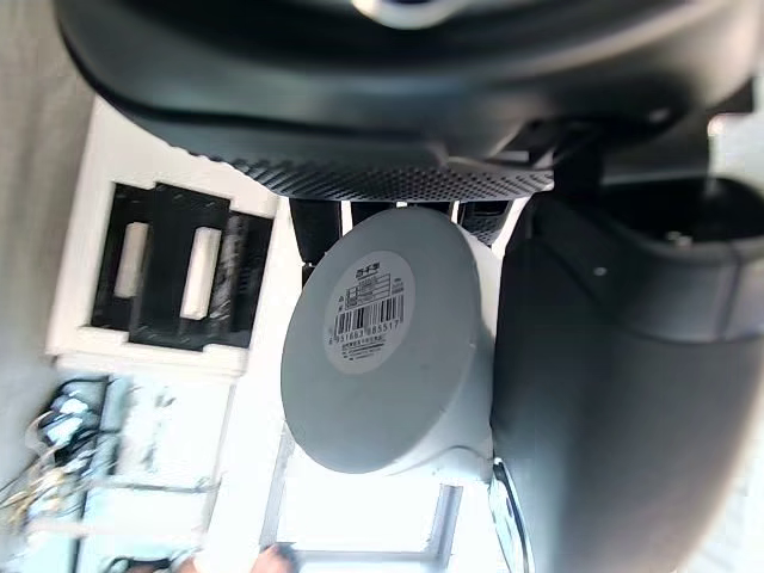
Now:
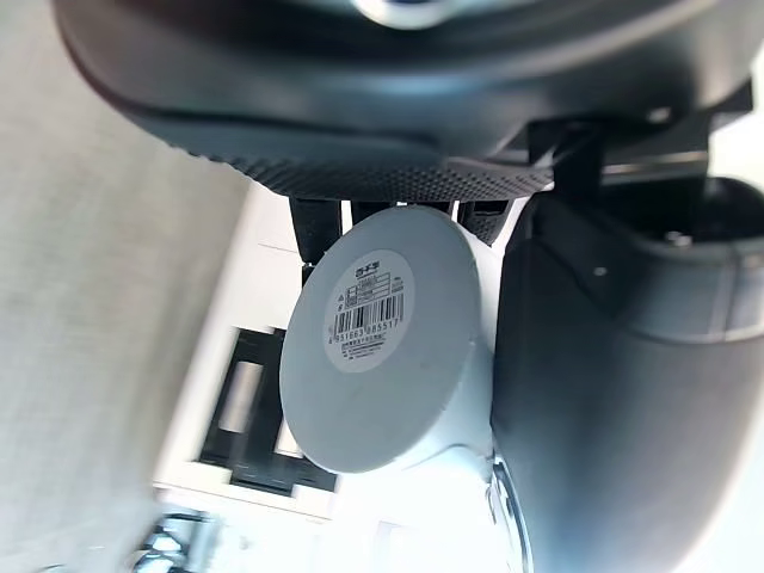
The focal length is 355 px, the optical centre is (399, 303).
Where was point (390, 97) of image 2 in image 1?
moved
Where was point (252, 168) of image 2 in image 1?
on the gripper
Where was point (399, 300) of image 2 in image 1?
moved
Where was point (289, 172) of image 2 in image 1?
on the gripper
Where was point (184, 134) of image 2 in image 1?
on the gripper
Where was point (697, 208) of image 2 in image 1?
on the gripper
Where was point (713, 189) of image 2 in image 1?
on the gripper
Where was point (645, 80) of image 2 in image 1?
on the gripper
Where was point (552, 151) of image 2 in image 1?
on the gripper
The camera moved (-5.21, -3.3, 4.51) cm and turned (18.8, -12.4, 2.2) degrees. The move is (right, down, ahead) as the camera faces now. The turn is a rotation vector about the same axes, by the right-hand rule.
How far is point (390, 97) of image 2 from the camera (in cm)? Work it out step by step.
Match in image 1: it moved, so can't triangulate
Depth ≈ 4.7 cm
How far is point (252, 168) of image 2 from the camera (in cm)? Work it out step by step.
Match in image 1: it moves with the camera, so can't triangulate
Depth ≈ 7.2 cm
